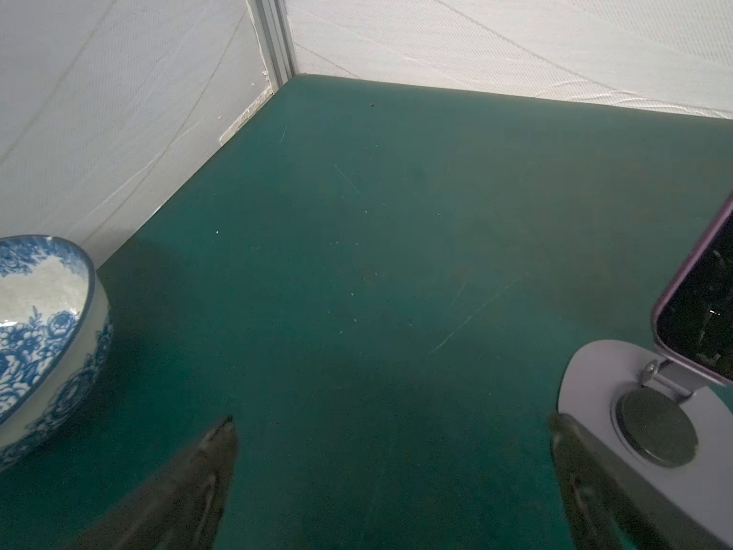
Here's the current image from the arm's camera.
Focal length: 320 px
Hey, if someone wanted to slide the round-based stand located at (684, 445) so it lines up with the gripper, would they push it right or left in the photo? Left.
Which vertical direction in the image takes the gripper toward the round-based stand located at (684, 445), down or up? Down.
